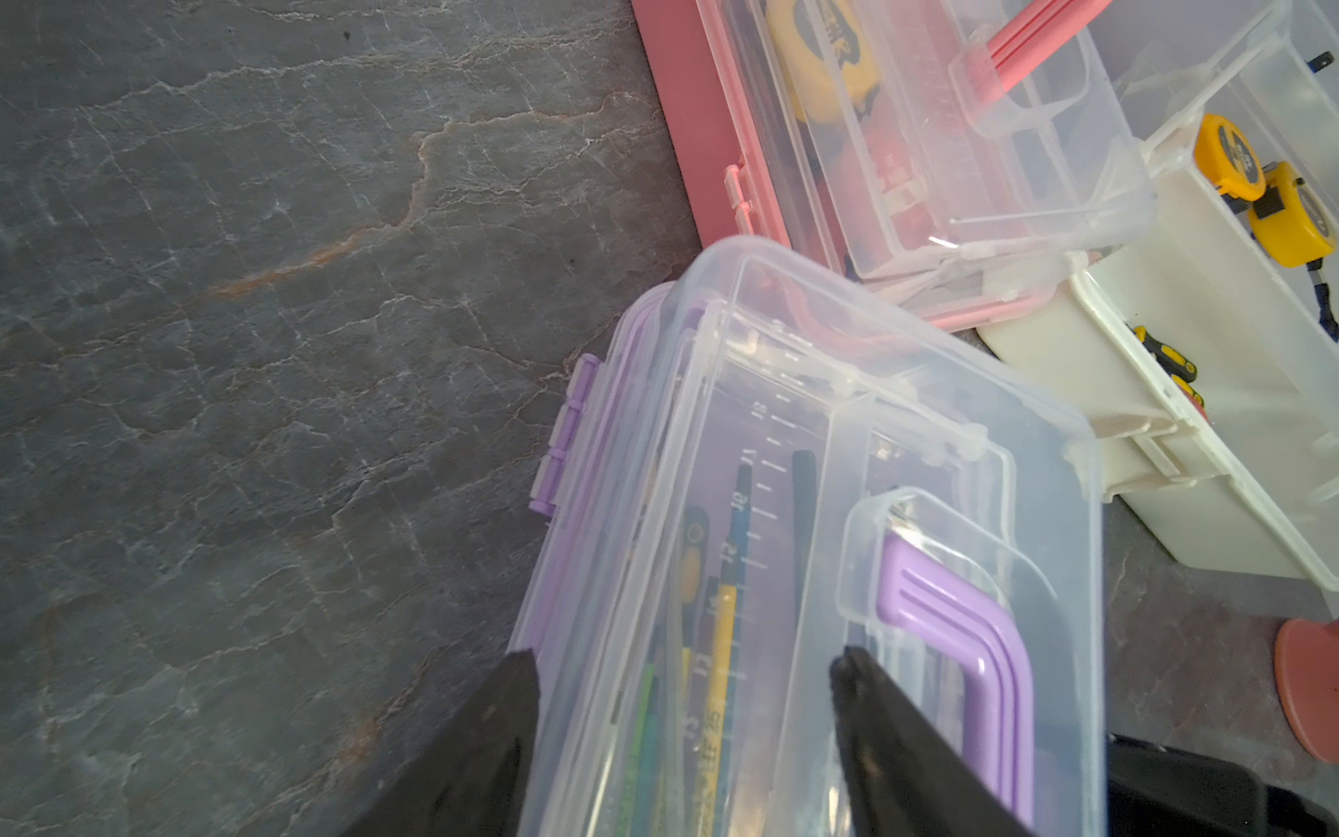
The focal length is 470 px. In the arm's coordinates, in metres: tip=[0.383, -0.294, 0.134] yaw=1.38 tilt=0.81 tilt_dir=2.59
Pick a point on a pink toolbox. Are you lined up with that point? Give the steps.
Pink toolbox: at (932, 158)
Going straight down, the gripper lands at: (579, 612)
Offset right in the image ≈ 0.101 m
Offset up in the image ≈ 0.152 m
Image right, in the arm's axes = (cos(yaw), sin(yaw)) = (cos(1.38), sin(1.38)) = (0.190, 0.982)
Image up, in the arm's axes = (-sin(yaw), cos(yaw)) = (-0.982, 0.190)
Move = offset right · image right + offset up · image up = 0.101 · (0.190, 0.982) + 0.152 · (-0.982, 0.190) = (-0.130, 0.128) m
Target = tip + move = (0.383, -0.294) + (-0.130, 0.128) = (0.253, -0.166) m
Distance to move = √((-0.130)² + 0.128²) = 0.182 m
Lined up (within 0.02 m)? 0.182 ≥ 0.02, so no
